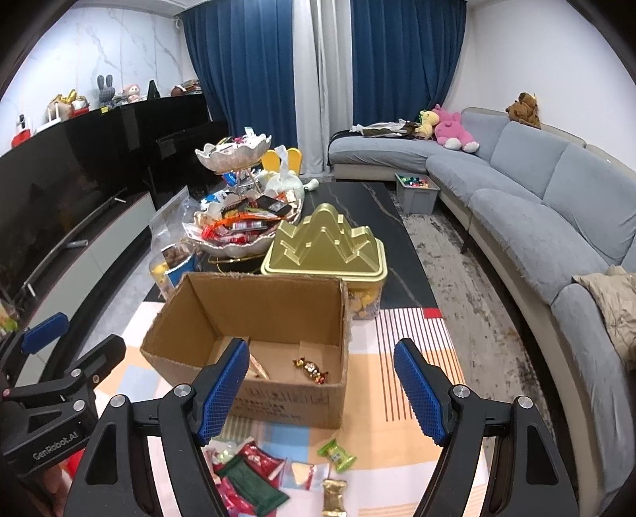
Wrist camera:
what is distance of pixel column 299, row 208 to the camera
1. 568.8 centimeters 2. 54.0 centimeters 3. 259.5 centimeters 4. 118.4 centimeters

2.

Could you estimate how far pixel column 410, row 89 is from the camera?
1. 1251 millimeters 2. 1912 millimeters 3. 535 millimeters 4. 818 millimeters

2.

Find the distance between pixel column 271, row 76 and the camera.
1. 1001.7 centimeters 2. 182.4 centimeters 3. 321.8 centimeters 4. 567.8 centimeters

2.

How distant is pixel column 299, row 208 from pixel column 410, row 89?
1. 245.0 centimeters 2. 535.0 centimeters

1.

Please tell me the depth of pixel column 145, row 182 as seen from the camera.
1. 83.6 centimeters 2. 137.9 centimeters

2.

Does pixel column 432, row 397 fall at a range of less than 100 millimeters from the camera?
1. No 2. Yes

2.

